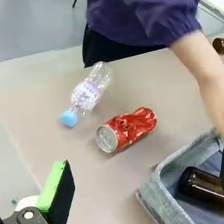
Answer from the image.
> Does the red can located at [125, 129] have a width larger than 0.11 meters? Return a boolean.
false
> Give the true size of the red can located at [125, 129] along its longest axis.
0.133 meters
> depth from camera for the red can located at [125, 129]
0.507 meters
